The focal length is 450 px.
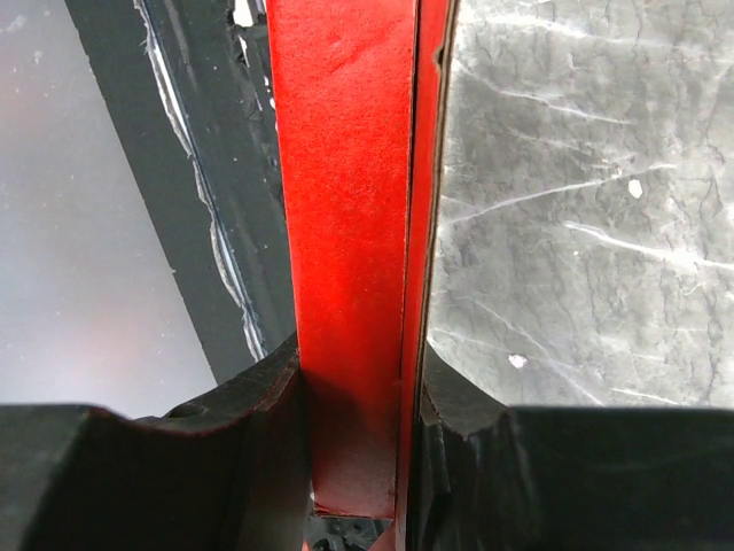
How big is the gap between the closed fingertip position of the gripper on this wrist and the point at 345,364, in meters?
0.047

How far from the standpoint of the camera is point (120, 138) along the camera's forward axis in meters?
0.286

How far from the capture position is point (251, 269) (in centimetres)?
29.0

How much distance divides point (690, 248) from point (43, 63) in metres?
0.385

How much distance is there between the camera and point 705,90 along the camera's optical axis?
17.7cm

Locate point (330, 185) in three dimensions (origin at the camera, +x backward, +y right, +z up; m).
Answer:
(-0.085, -0.008, 0.016)

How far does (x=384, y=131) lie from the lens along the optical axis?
0.080m

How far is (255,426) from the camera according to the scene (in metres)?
0.067

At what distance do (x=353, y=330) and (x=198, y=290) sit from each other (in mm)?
244

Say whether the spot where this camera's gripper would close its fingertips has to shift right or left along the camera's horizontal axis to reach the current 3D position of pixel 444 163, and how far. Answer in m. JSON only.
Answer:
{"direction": "right", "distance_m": 0.040}

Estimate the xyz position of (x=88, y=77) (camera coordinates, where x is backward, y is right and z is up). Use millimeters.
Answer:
(-277, -178, 121)

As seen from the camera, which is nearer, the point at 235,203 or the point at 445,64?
the point at 445,64

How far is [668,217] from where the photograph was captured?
19.8 cm

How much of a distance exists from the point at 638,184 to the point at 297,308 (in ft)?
0.566

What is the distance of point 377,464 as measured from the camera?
114 millimetres

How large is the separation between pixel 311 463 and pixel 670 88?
195 mm

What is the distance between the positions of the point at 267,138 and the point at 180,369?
0.202m

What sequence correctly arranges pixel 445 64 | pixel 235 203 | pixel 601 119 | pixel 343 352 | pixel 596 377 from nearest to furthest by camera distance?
1. pixel 445 64
2. pixel 343 352
3. pixel 601 119
4. pixel 596 377
5. pixel 235 203

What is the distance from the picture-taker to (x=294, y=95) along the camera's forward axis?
7.9cm

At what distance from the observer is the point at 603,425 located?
0.032 metres

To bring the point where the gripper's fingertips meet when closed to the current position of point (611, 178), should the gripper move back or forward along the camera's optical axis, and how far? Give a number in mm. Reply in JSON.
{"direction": "forward", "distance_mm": 51}

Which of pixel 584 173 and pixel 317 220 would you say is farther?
pixel 584 173

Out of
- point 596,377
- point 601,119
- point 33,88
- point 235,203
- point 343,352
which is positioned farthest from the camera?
point 33,88

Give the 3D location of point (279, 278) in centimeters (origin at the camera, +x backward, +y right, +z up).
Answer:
(-28.6, -6.1, -0.4)

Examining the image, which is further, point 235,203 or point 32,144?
point 32,144

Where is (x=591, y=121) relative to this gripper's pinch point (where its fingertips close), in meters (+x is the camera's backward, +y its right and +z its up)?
(-0.046, 0.099, 0.084)

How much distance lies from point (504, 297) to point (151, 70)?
237 mm
